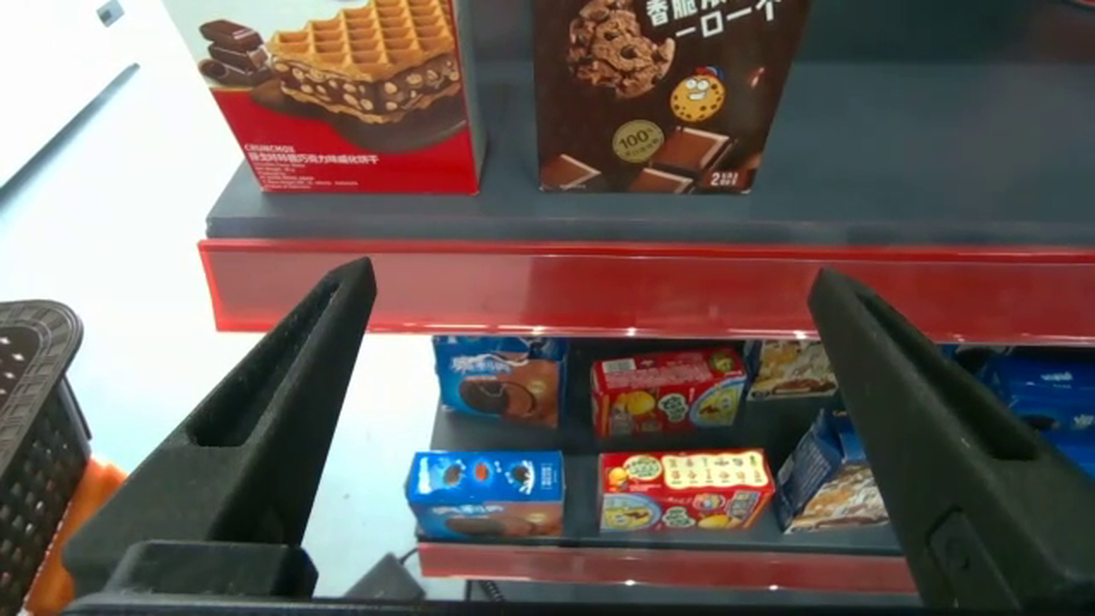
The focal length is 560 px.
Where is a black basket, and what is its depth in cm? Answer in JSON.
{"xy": [35, 411], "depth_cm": 24.4}
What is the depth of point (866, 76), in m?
0.30
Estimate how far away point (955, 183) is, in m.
0.24
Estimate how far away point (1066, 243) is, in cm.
22.3
